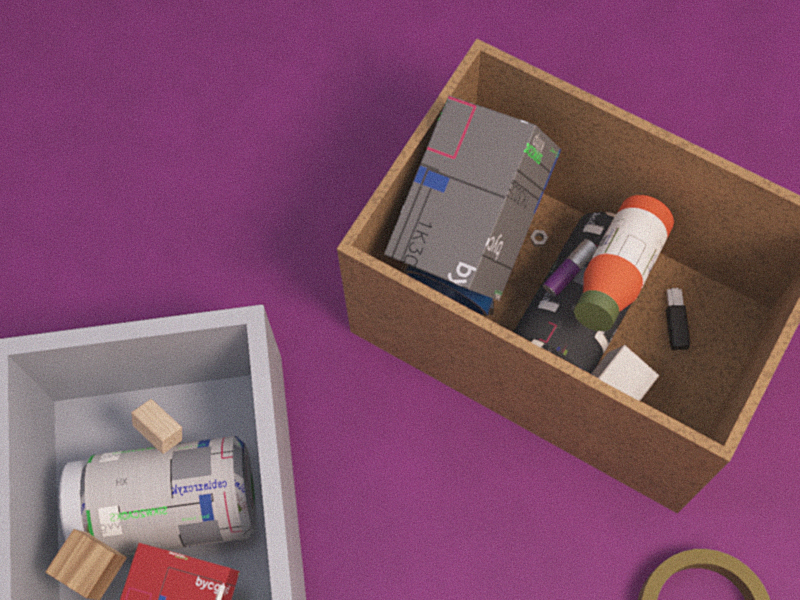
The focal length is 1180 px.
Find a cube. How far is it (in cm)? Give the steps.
Position in the image: (86, 564)
Opposite edges: (61, 549), (111, 580)
Size in pixels = √((111 − 61)² + (580 − 549)²) = 59 px
True size ≈ 4.2 cm
Depth = focal length × true size / size in pixels = 1180 × 4.2 / 59 = 84.0 cm
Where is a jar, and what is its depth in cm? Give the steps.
Position in the image: (162, 496)
Opposite edges: (60, 511), (253, 485)
Size in pixels = √((253 − 60)² + (511 − 485)²) = 195 px
True size ≈ 14.0 cm
Depth = focal length × true size / size in pixels = 1180 × 14.0 / 195 = 84.7 cm
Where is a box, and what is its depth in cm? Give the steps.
Position in the image: (474, 197)
Opposite edges: (441, 277), (507, 115)
Size in pixels = √((507 − 441)² + (277 − 115)²) = 175 px
True size ≈ 12.1 cm
Depth = focal length × true size / size in pixels = 1180 × 12.1 / 175 = 81.6 cm
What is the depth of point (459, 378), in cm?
93.3
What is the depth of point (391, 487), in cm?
93.8
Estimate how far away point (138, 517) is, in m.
0.857
